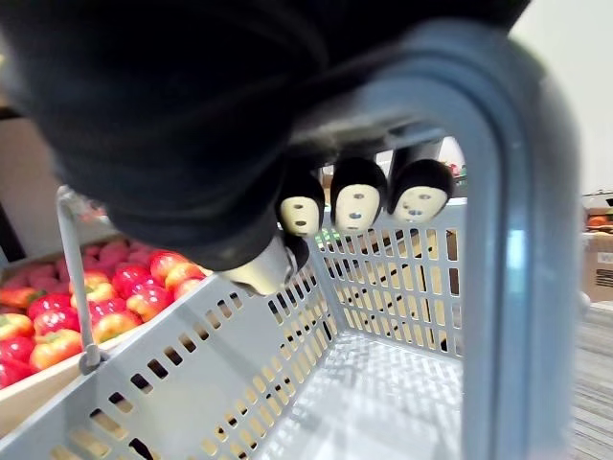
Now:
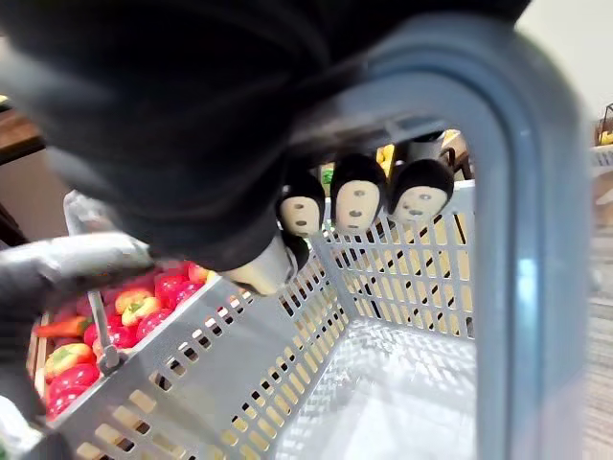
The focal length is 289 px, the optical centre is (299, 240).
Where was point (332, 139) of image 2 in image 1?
on the gripper
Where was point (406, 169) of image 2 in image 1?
on the gripper
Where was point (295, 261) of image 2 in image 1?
on the gripper
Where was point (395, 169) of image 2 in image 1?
on the gripper
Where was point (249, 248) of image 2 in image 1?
on the gripper
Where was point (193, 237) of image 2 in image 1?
on the gripper
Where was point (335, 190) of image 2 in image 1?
on the gripper
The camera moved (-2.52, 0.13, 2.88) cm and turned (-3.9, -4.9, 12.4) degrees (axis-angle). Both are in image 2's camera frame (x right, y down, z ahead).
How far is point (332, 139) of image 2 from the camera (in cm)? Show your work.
Same point in image 1: it moves with the camera, so can't triangulate
Depth ≈ 7.0 cm
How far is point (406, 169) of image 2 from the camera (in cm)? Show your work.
Same point in image 1: it moves with the camera, so can't triangulate
Depth ≈ 9.9 cm
